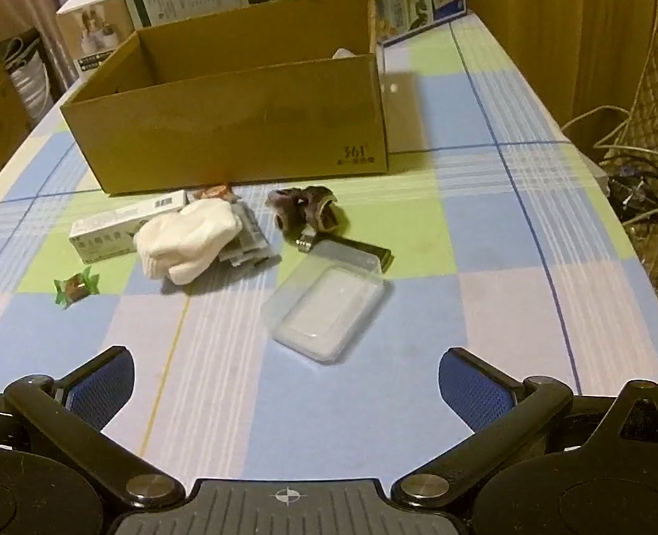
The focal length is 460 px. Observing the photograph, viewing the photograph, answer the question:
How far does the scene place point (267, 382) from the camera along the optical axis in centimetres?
32.9

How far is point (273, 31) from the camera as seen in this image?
1.830ft

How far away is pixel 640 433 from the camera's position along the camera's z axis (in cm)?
7.2

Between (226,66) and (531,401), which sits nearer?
(531,401)

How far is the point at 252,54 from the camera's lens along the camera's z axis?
58.6cm

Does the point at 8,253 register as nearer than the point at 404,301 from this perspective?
No

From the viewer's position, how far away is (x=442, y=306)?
35.2cm

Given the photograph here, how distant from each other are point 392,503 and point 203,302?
34.9 cm

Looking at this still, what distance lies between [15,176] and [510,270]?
2.272ft

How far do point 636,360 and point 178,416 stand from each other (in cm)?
33.7

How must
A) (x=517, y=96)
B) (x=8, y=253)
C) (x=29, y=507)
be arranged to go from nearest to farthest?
(x=29, y=507), (x=8, y=253), (x=517, y=96)

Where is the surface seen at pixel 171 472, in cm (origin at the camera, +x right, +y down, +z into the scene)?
(-10.4, 14.1, 28.6)

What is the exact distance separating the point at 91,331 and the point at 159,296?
72 millimetres

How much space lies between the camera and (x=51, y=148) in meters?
0.64

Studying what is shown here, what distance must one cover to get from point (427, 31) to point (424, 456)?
2.225ft

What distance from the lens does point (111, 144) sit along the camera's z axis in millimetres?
462

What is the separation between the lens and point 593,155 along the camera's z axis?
97.4cm

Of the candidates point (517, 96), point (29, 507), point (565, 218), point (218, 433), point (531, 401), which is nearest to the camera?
point (29, 507)

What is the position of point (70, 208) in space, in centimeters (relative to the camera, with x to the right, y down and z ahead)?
(-32.2, -7.1, 52.1)

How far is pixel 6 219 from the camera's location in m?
0.53

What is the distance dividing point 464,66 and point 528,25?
0.34 metres

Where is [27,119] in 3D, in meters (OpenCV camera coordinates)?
(-1.088, -0.527, 1.388)

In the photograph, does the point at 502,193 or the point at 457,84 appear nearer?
the point at 502,193
